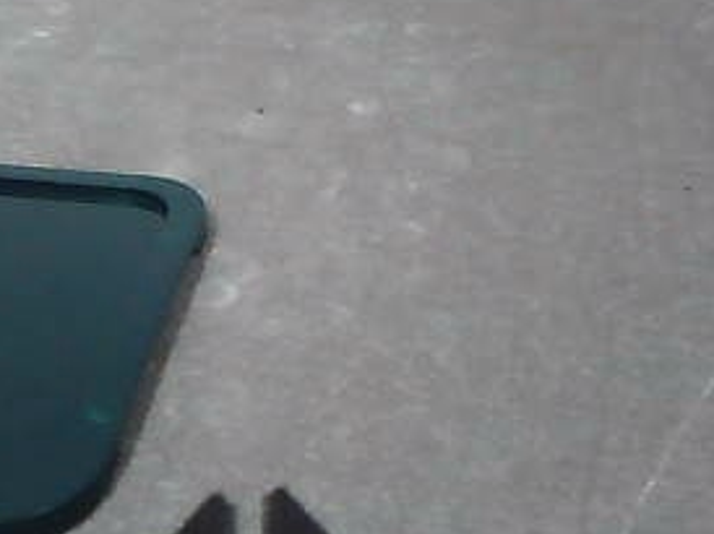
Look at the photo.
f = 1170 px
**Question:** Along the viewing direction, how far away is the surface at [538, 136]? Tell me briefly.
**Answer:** 45.4 cm from the camera.

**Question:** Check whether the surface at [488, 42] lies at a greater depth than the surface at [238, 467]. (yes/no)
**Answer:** yes

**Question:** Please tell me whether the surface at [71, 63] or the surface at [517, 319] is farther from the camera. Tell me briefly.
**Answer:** Farther: the surface at [71, 63]

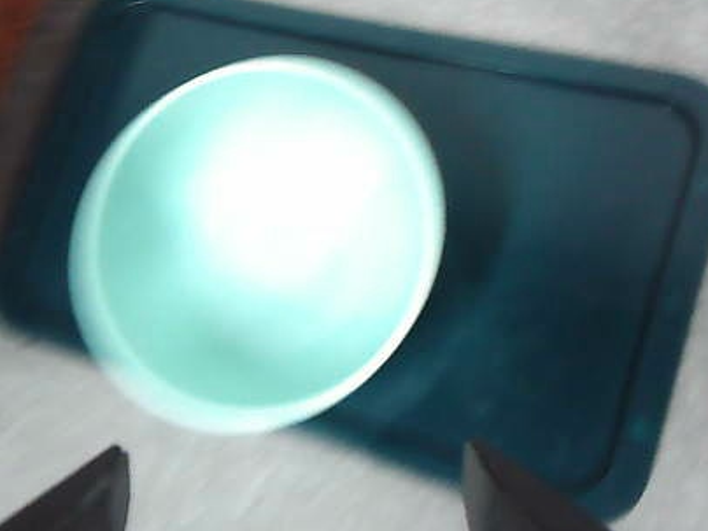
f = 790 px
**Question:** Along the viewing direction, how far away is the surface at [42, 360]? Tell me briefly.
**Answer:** 32.1 cm from the camera.

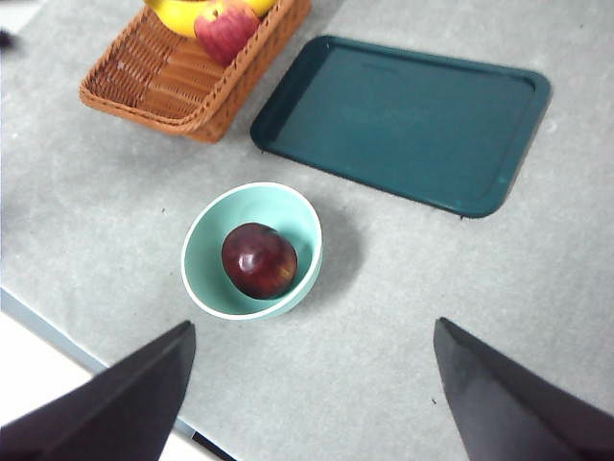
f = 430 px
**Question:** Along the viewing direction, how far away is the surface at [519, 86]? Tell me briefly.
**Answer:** 40.7 cm from the camera.

